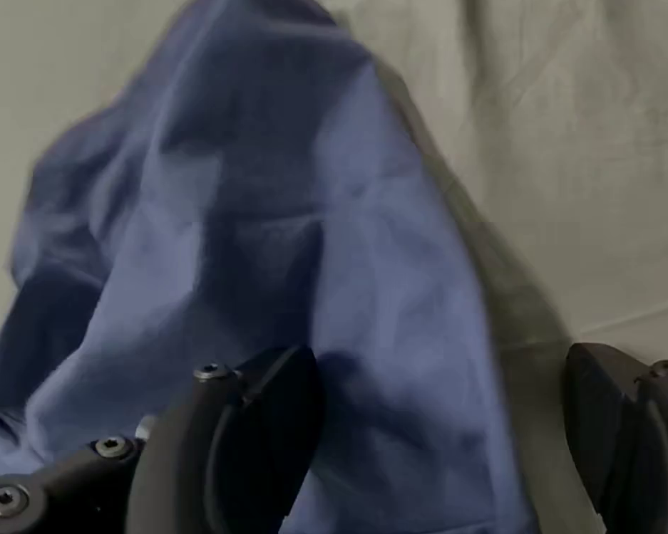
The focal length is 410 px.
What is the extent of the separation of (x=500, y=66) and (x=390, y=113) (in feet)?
0.129

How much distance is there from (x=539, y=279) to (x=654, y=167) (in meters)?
0.050

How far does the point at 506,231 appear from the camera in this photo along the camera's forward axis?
0.099m

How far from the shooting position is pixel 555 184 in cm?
9.7

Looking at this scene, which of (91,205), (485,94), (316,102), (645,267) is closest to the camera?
(645,267)

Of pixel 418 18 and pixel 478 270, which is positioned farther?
pixel 418 18

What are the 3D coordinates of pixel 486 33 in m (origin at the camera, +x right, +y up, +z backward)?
(0.049, 0.078, -0.112)

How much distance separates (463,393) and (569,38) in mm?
118

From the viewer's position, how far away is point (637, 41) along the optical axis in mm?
95

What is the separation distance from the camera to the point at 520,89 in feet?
0.344

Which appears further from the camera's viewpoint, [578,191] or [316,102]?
[316,102]

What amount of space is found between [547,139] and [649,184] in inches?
1.33

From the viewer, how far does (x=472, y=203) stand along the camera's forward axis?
0.103 metres

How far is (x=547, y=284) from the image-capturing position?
93 mm

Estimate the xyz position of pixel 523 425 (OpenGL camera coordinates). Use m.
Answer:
(0.050, -0.047, -0.102)

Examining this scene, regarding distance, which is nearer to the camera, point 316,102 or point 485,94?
point 485,94

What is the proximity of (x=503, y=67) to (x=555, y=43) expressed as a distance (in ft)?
0.072

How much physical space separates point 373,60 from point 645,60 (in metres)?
0.096

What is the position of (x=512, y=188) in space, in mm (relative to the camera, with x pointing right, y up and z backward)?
(48, 21, -100)

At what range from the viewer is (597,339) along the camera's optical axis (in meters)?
0.087

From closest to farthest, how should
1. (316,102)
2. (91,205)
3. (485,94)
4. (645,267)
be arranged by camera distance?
(645,267), (485,94), (316,102), (91,205)

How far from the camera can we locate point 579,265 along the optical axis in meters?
0.091

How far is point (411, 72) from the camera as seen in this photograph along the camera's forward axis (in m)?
0.117
